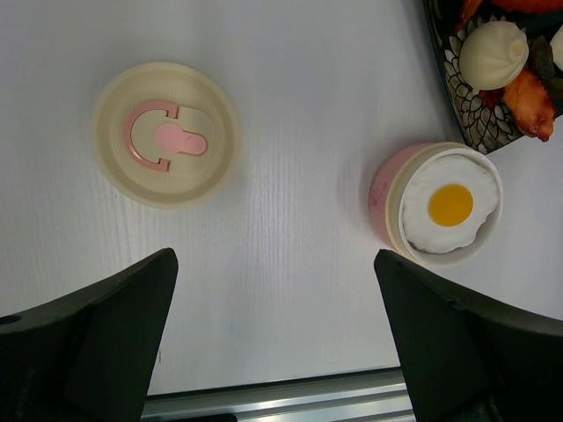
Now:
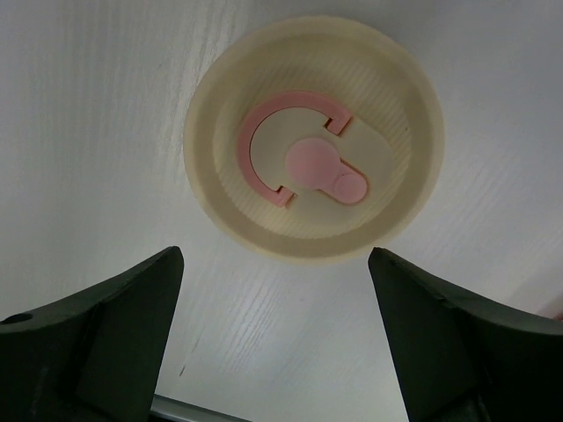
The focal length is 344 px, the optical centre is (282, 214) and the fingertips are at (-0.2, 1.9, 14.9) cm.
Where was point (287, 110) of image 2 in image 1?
[143, 114]
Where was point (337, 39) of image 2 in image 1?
[152, 72]
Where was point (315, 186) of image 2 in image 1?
[177, 150]
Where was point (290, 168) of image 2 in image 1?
[159, 145]
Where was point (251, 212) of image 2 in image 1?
[151, 183]
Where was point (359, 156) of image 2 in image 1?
[192, 125]
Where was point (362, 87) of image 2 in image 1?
[177, 90]
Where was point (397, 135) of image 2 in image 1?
[207, 108]
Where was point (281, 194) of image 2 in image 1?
[162, 163]
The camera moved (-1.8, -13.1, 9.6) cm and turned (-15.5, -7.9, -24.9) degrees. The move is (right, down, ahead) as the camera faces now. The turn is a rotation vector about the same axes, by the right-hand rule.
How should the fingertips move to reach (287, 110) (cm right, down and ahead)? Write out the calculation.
In image 1: (143, 114)
Lens distortion: small
Corrected for the turn = (143, 114) rotated by (15.5, 7.9, 24.9) degrees = (260, -37)
Parallax in y = -37 - 110 = -147 px
Pixels from centre = -37 - 214 = -251 px
Depth = (focal length · move down - pixels from centre · move ahead) / parallax = (344 · (-13.1) - (-251) · 9.6) / (-147) = (-4506.4 - (-2409.6)) / (-147) = -2096.8 / (-147) = 14.3 cm
Right of the camera = (x - centre x) · depth / focal length = (287 - 282) · 14.3 / 344 = 0.2 cm
Down from the camera = (y - centre y) · depth / focal length = (110 - 214) · 14.3 / 344 = -4.3 cm
Offset = (right, down, depth) - fingertips = (0.2, -4.3, 14.3) - (-0.2, 1.9, 14.9) = (0.4, -6.2, -0.6) cm
Between the fingers? no
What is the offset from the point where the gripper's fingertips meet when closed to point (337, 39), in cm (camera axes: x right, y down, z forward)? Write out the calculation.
In image 1: (152, 72)
Lens distortion: small
Corrected for the turn = (152, 72) rotated by (15.5, 7.9, 24.9) degrees = (287, -85)
Parallax in y = -85 - 39 = -124 px
Pixels from centre = -85 - 214 = -299 px
Depth = (focal length · move down - pixels from centre · move ahead) / parallax = (344 · (-13.1) - (-299) · 9.6) / (-124) = (-4506.4 - (-2870.4)) / (-124) = -1636 / (-124) = 13.2 cm
Right of the camera = (x - centre x) · depth / focal length = (337 - 282) · 13.2 / 344 = 2.1 cm
Down from the camera = (y - centre y) · depth / focal length = (39 - 214) · 13.2 / 344 = -6.7 cm
Offset = (right, down, depth) - fingertips = (2.1, -6.7, 13.2) - (-0.2, 1.9, 14.9) = (2.3, -8.6, -1.7) cm
Between the fingers? no
